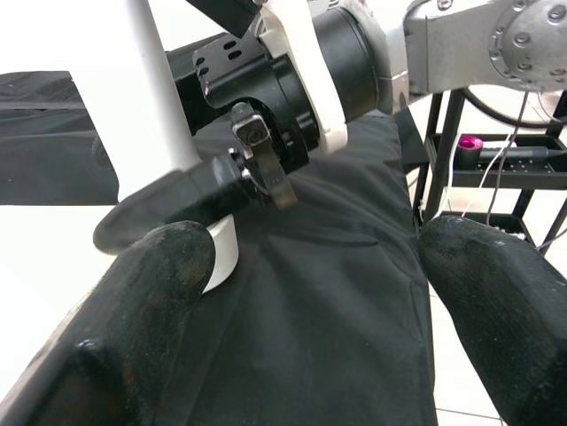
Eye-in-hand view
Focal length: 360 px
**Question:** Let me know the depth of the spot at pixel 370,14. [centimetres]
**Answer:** 12.8

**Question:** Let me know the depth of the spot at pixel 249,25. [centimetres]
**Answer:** 12.3

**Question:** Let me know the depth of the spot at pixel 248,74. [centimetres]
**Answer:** 12.3

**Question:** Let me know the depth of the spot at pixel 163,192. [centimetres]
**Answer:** 13.0

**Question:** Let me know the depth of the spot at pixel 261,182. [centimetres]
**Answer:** 13.5

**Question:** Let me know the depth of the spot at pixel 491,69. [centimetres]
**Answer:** 14.1

